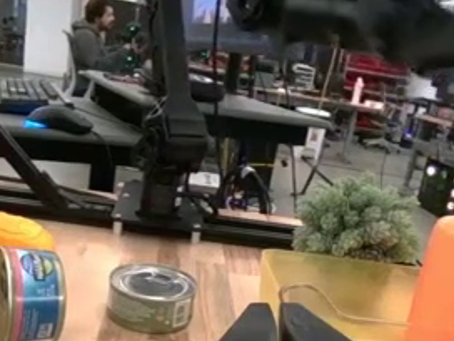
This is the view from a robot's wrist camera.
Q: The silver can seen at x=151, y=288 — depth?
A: 0.517 meters
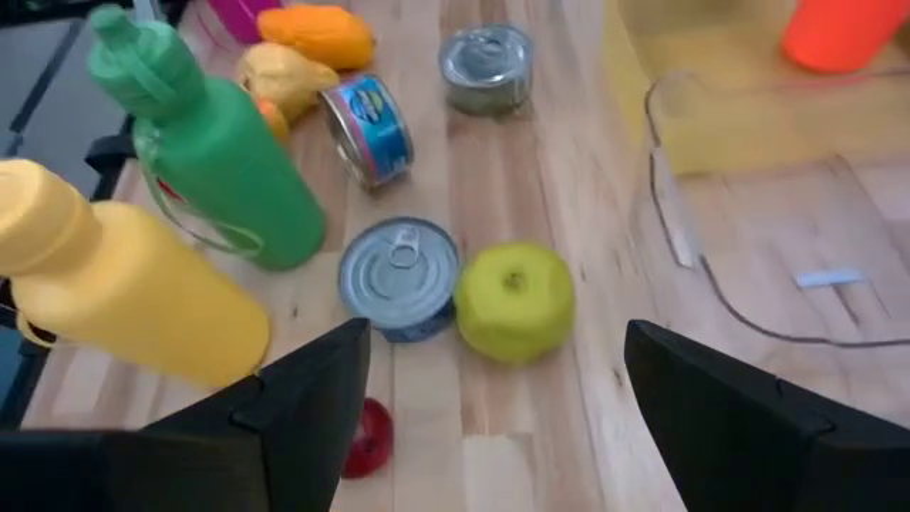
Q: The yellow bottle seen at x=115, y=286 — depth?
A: 0.219 meters
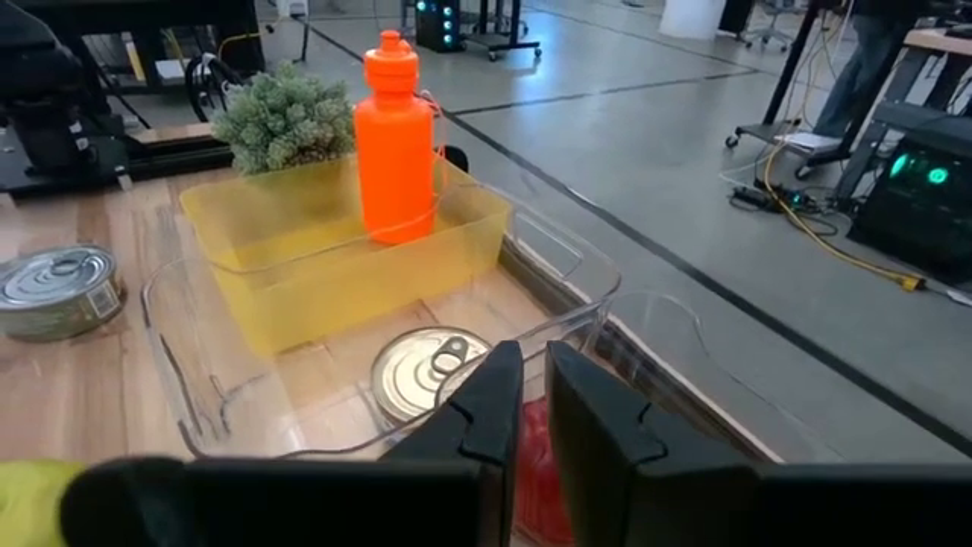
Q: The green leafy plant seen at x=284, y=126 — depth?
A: 0.485 meters
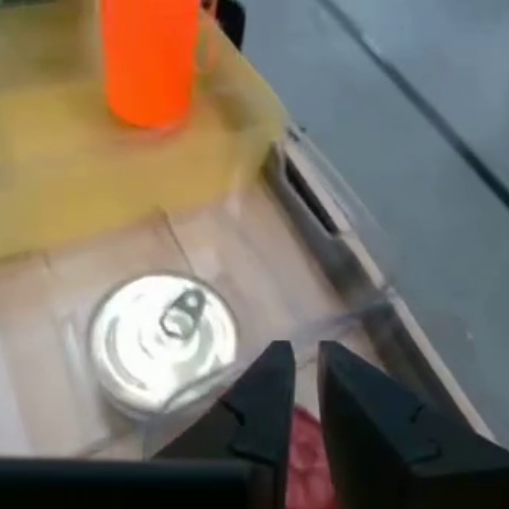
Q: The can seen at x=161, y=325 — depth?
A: 0.281 meters
